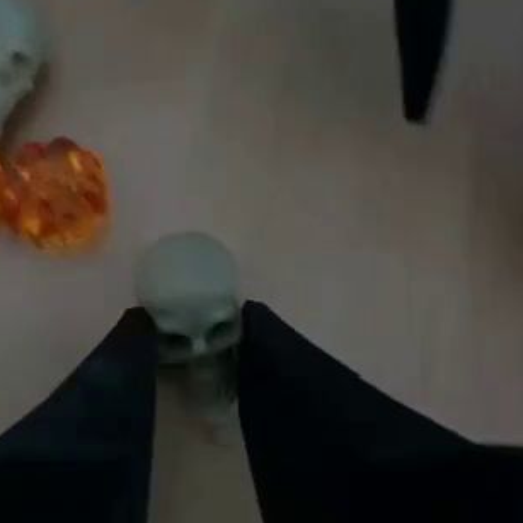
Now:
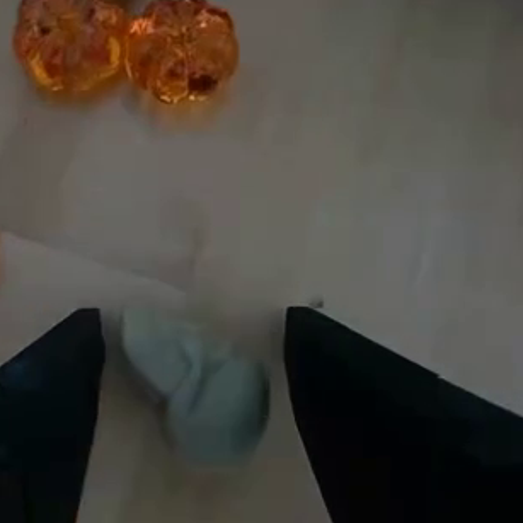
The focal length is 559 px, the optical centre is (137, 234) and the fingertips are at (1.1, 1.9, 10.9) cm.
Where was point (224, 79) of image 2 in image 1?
[98, 215]
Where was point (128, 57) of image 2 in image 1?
[3, 203]
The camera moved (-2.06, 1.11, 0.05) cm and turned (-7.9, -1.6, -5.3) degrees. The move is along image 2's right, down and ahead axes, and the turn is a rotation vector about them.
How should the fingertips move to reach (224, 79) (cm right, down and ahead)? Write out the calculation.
Same point in image 1: (98, 215)
Lens distortion: small
With the camera's turn undone = (98, 215) rotated by (7.9, 1.6, 5.3) degrees = (119, 134)
Parallax in x = 119 − 224 = -105 px
Pixels from centre = 119 − 137 = -18 px
Depth = (focal length × move right − pixels from centre × move ahead) / parallax = (559 × (-2.06) − (-18) × 0.05) / (-105) = (-1151.54 − (-0.9)) / (-105) = -1150.64 / (-105) = 11.0 cm
Right of the camera = (x − centre x) × depth / focal length = (224 − 137) × 11.0 / 559 = 1.7 cm
Down from the camera = (y − centre y) × depth / focal length = (79 − 234) × 11.0 / 559 = -3.1 cm
From the fingertips = (right, down, depth) − fingertips = (1.7, -3.1, 11.0) − (1.1, 1.9, 10.9) = (0.6, -5.0, 0.1) cm
Is that point where the fingertips would close? no
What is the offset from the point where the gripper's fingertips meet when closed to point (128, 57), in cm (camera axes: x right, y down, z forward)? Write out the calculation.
Same point in image 1: (3, 203)
Lens distortion: small
With the camera's turn undone = (3, 203) rotated by (7.9, 1.6, 5.3) degrees = (24, 113)
Parallax in x = 24 − 128 = -104 px
Pixels from centre = 24 − 137 = -113 px
Depth = (focal length × move right − pixels from centre × move ahead) / parallax = (559 × (-2.06) − (-113) × 0.05) / (-104) = (-1151.54 − (-5.65)) / (-104) = -1145.89 / (-104) = 11.0 cm
Right of the camera = (x − centre x) × depth / focal length = (128 − 137) × 11.0 / 559 = -0.2 cm
Down from the camera = (y − centre y) × depth / focal length = (57 − 234) × 11.0 / 559 = -3.5 cm
From the fingertips = (right, down, depth) − fingertips = (-0.2, -3.5, 11.0) − (1.1, 1.9, 10.9) = (-1.3, -5.4, 0.1) cm
Is that point where the fingertips would close? no
